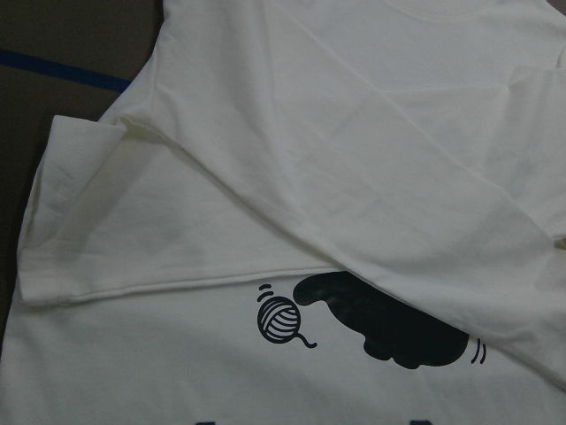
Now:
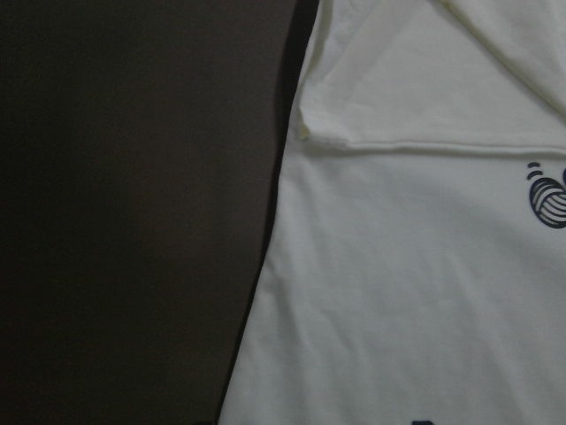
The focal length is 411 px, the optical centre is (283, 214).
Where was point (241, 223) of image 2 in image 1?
out of view
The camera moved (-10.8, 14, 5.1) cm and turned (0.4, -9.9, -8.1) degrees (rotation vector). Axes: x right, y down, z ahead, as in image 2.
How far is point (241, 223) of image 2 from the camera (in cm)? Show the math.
Same point in image 1: out of view, so can't triangulate
Depth by eye ≈ 20.1 cm
